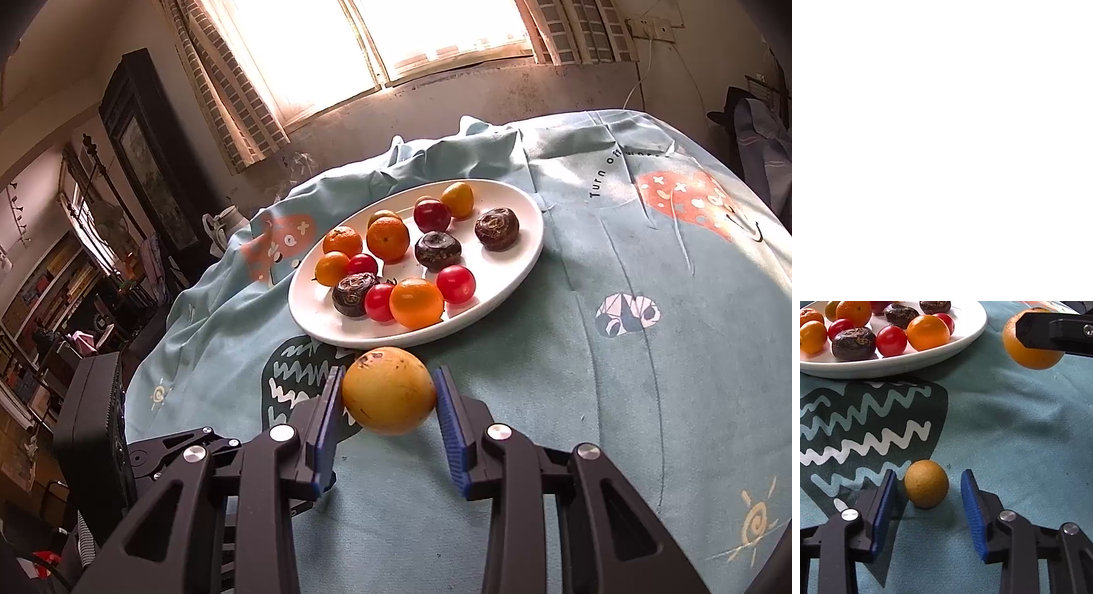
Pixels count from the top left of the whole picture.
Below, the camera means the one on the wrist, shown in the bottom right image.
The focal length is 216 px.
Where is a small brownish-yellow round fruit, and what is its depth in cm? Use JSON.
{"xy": [926, 484], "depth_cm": 11.1}
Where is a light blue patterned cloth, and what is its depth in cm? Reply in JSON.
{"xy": [1033, 443], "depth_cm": 15.0}
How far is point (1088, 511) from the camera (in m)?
0.111
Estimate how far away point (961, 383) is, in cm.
17.5
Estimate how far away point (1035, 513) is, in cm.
11.6
